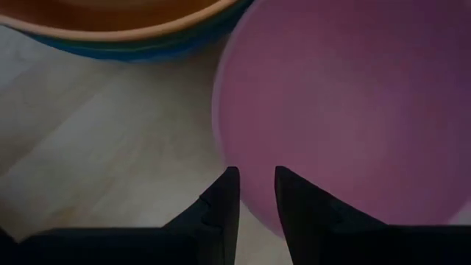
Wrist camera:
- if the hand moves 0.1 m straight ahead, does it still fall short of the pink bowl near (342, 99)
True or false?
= false
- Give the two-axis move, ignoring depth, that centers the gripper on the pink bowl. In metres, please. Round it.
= 0.07 right and 0.02 up
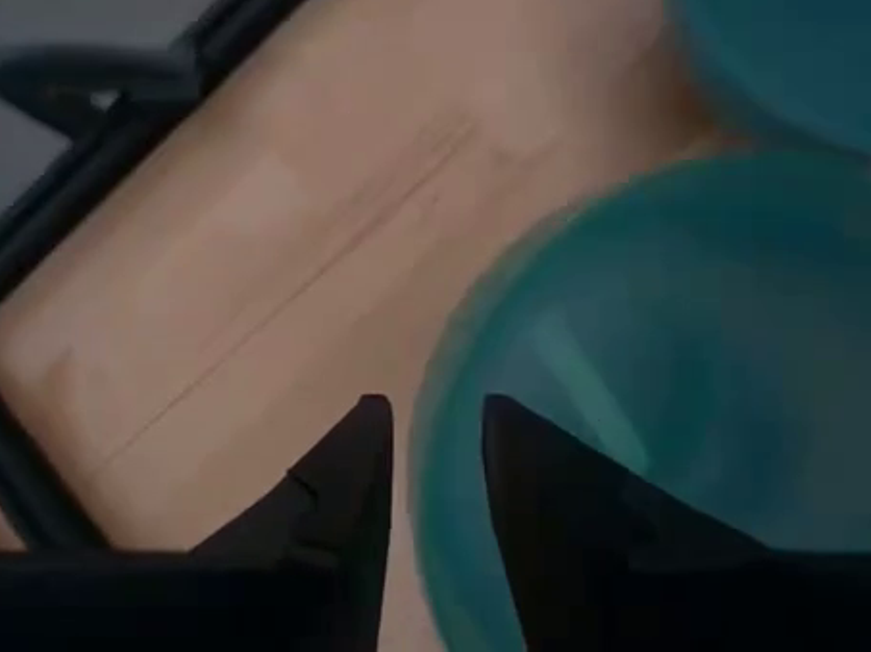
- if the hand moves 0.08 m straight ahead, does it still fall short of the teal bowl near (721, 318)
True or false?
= true
